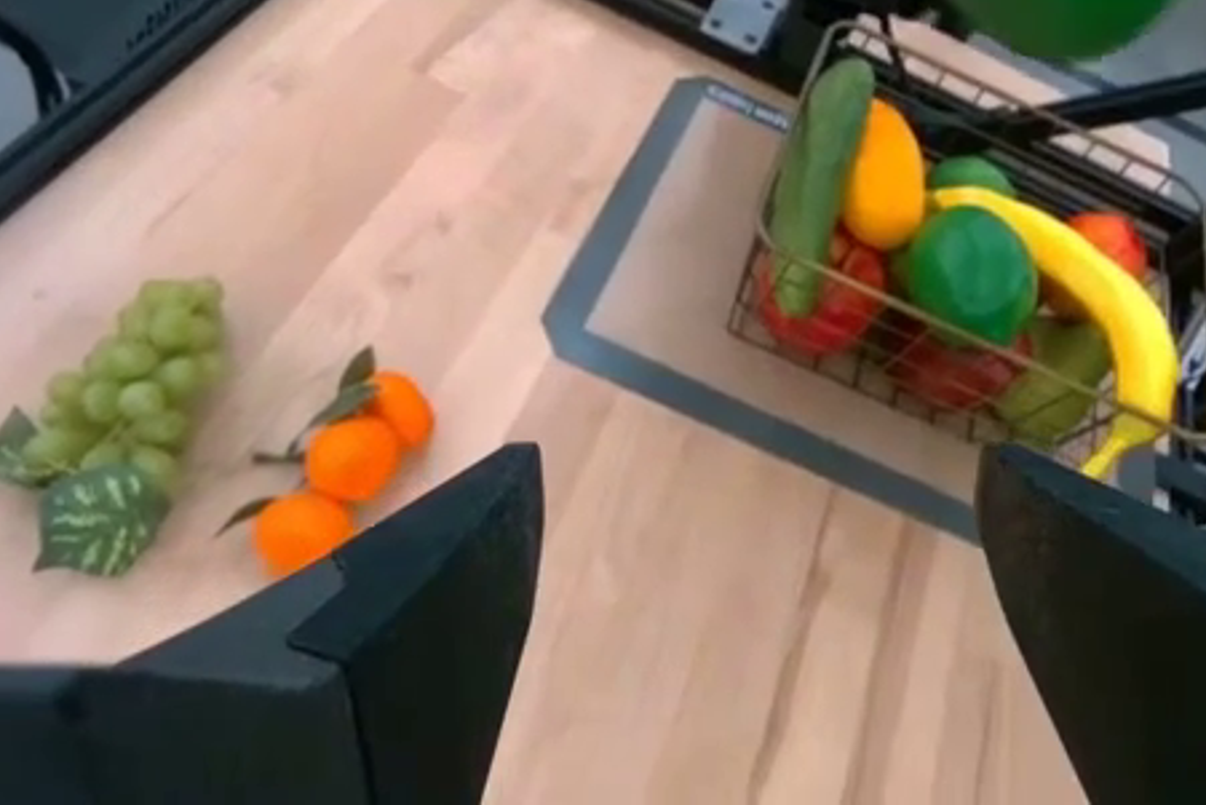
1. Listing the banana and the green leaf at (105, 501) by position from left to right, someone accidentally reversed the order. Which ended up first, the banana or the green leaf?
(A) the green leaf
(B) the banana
B
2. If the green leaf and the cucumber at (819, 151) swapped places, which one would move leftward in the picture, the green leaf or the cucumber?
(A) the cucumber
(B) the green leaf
A
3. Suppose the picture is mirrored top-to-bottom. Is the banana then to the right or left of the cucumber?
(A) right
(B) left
A
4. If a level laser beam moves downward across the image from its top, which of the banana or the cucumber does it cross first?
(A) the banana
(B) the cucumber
B
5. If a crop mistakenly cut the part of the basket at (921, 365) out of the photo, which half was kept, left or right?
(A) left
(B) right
A
